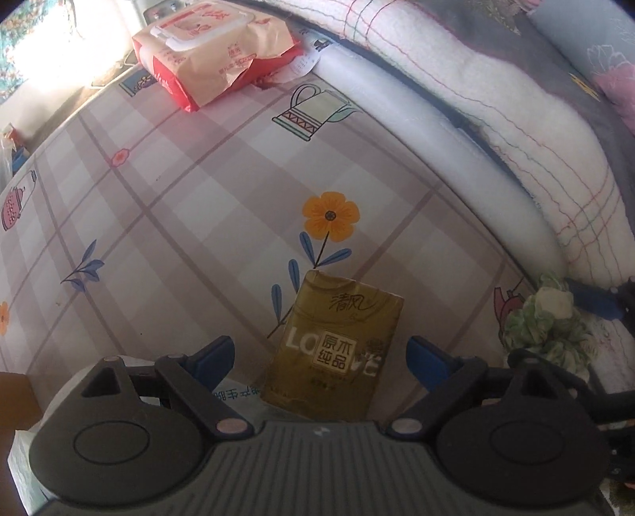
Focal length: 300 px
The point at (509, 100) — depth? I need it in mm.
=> 150 millimetres
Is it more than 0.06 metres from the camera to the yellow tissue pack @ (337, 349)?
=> yes
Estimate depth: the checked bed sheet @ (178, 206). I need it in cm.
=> 18.5 centimetres
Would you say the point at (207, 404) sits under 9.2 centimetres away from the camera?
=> yes
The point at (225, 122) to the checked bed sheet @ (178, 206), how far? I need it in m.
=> 0.080 metres
